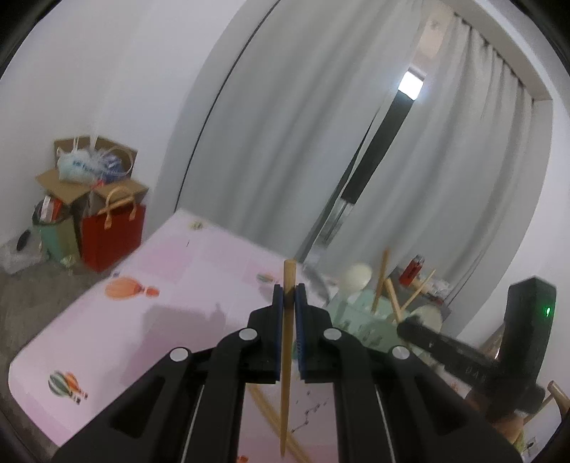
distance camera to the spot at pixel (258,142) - 107.4 cm
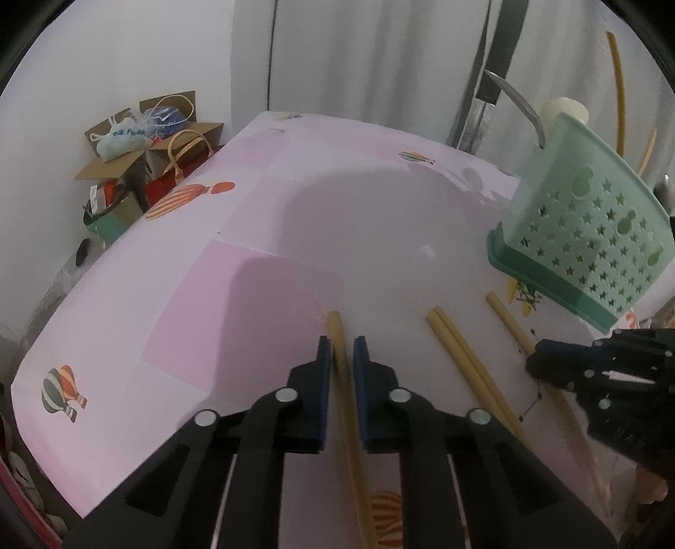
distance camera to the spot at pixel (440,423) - 6.4 cm
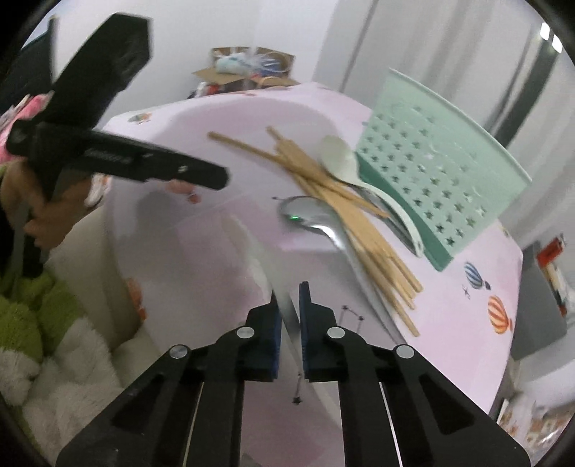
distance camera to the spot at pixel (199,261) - 14.4 cm
